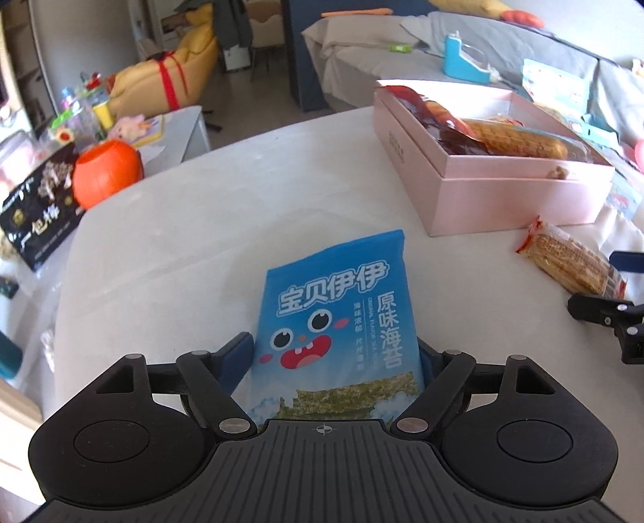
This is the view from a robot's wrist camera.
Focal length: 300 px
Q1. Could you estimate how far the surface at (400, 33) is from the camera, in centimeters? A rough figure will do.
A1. Estimated at 126 cm.

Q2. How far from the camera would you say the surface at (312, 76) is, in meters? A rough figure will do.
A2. Roughly 1.60 m from the viewpoint.

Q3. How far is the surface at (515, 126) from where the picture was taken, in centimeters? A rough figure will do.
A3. I'd estimate 23 cm.

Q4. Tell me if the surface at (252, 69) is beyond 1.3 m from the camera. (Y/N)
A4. Y.

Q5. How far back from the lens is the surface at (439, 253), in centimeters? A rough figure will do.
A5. Somewhere near 20 cm.

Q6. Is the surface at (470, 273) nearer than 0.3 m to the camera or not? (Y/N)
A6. Y.

